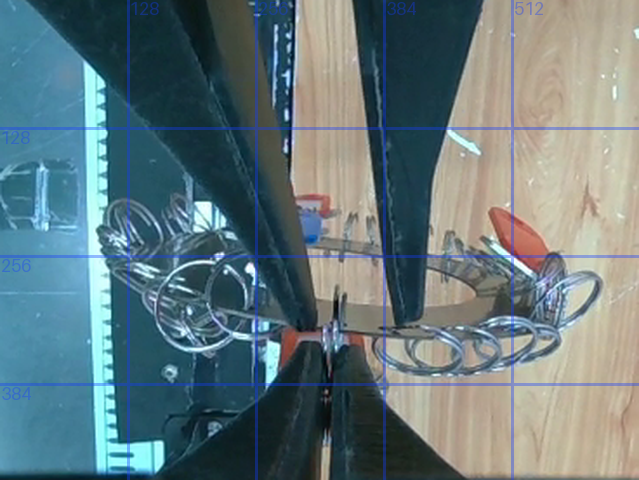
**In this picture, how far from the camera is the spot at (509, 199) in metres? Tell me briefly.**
That's 0.451 meters.

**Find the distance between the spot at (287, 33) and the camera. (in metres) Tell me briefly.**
Its depth is about 0.435 meters.

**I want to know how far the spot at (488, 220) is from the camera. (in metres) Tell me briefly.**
Its depth is about 0.452 meters.

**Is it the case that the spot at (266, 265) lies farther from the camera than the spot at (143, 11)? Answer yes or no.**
Yes.

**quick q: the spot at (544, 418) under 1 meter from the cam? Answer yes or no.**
Yes.

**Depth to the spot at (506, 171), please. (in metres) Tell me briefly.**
About 0.448 meters.

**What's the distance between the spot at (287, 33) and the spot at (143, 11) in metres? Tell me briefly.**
Just about 0.365 meters.

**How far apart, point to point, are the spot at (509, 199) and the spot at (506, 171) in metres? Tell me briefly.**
0.019 meters or so.

